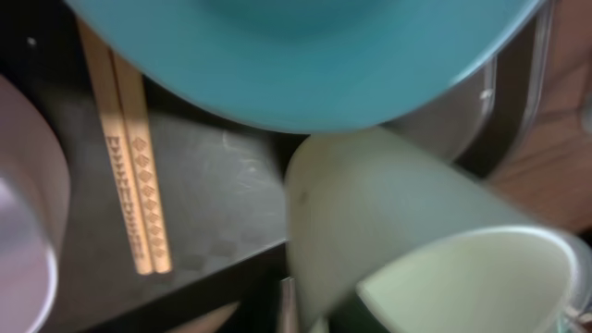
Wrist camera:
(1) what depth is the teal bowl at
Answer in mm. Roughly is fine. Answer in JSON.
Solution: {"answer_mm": 96}
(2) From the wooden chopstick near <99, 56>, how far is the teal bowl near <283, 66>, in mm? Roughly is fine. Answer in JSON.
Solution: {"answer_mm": 60}
